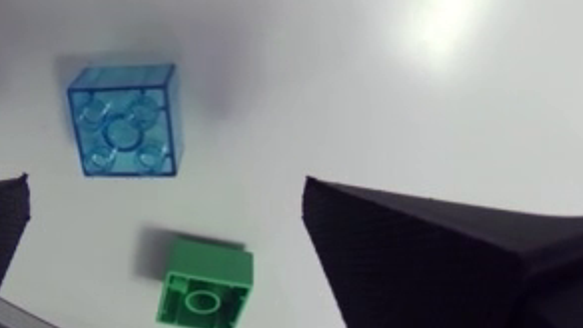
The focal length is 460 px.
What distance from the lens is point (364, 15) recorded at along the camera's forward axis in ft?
0.456

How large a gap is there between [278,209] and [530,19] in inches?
4.68

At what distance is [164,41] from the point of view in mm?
136

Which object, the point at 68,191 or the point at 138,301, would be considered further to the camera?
the point at 138,301

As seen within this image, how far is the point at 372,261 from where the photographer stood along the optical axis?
9.3cm

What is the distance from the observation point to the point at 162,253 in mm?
181

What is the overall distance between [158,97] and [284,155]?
5.3 centimetres

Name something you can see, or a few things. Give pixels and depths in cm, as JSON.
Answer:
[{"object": "blue brick", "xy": [130, 121], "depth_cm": 12.9}]

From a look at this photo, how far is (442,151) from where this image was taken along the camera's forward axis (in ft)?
0.556

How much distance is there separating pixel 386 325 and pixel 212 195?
0.317 feet

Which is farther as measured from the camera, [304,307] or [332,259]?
[304,307]

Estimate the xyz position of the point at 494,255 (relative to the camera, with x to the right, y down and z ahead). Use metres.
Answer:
(0.029, 0.014, 0.060)

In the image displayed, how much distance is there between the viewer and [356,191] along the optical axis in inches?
4.06

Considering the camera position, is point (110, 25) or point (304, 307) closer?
point (110, 25)

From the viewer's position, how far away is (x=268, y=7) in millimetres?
134

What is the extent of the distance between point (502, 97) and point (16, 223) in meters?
0.166

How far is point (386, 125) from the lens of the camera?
16.1 cm

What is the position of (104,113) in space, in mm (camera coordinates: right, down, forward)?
(-55, -14, 127)
